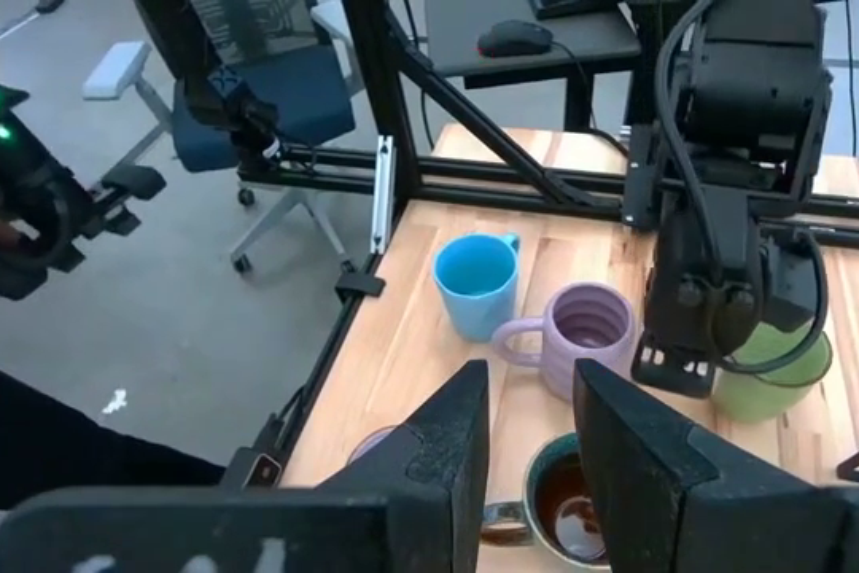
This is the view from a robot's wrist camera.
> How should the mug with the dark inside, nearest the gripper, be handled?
Grip gently and keep it upright.
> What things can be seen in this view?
There are several mugs on a wooden table, black robot arms and grippers, a metal frame, an office chair and a computer mouse.
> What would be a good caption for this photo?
Robot grippers reach over a wooden table set with colorful mugs.
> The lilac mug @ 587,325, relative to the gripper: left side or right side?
Right
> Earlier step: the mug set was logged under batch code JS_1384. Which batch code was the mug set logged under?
The mug set was logged under batch code JS_1384.
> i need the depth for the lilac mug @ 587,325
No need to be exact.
52 centimeters
